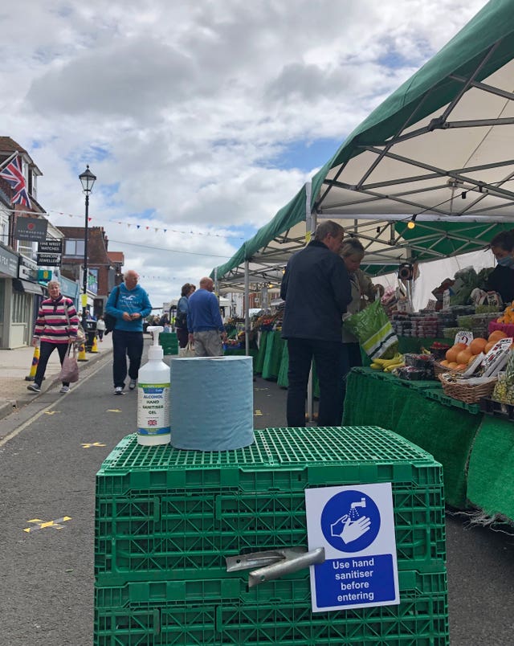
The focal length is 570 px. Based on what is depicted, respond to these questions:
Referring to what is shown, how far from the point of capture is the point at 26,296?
27328mm

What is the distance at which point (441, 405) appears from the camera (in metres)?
3.92

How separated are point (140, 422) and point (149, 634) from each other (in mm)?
668

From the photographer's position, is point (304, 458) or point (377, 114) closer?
point (304, 458)

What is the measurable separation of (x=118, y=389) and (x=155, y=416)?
843 centimetres

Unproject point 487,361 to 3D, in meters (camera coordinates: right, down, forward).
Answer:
(1.45, 0.24, 3.60)

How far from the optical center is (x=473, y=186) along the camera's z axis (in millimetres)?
7922

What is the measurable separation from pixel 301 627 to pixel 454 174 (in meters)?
6.20

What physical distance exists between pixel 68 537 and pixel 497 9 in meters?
3.95

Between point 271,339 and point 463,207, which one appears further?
point 271,339

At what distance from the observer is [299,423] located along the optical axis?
4.98 meters

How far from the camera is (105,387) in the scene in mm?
11438

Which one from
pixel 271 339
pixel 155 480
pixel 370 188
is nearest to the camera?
pixel 155 480

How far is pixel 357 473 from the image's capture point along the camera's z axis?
1725mm

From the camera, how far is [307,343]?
16.2ft

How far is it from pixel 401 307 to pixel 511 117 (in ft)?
8.50

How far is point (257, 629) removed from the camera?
5.39ft

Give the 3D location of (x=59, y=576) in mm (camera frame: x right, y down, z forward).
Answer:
(-1044, 1341, 3023)

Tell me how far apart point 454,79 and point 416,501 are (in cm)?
352

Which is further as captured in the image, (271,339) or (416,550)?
(271,339)

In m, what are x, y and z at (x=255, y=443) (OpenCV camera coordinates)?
(0.00, 0.44, 2.07)

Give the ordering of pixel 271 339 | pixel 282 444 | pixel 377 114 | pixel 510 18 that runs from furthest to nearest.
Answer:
pixel 271 339, pixel 377 114, pixel 510 18, pixel 282 444

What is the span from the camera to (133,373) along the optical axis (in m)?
10.5
